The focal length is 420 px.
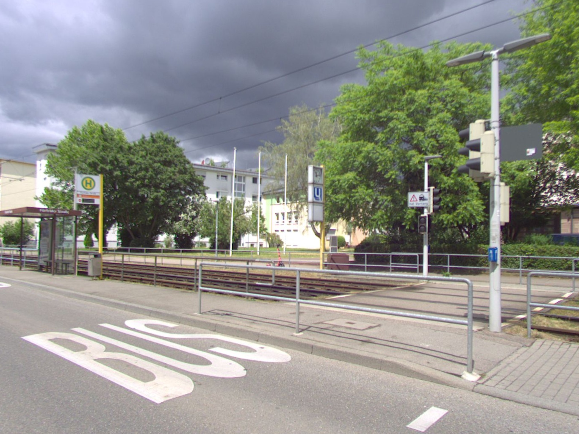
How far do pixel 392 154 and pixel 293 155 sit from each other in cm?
2271

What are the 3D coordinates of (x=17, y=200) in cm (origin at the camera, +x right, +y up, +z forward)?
(-4534, 267, 7196)

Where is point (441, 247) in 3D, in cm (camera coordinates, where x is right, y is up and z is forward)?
(667, -129, 1827)

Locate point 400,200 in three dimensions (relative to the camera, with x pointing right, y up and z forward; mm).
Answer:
(4613, 683, 17444)

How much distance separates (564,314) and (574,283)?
6971 millimetres

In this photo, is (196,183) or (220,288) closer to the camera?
(220,288)

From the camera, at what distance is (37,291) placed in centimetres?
1186

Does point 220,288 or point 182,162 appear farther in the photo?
point 182,162

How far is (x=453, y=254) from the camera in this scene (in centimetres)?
1804

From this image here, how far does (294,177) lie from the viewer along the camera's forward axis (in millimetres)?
43127

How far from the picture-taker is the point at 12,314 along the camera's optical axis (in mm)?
8370

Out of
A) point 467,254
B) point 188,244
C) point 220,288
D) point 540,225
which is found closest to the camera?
point 220,288

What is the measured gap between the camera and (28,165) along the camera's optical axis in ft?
240

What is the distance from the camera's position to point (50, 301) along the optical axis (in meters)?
10.1

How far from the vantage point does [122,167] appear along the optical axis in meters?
37.2

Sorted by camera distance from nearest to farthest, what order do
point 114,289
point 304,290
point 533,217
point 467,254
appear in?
point 114,289 < point 304,290 < point 467,254 < point 533,217

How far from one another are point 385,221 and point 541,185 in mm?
8178

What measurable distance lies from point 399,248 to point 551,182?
9.52 meters

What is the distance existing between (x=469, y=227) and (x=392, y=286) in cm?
719

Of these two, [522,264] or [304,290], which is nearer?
[304,290]

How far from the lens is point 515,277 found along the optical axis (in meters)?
15.8

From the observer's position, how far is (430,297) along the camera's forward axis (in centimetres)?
1007

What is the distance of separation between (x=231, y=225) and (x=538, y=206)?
23187 mm
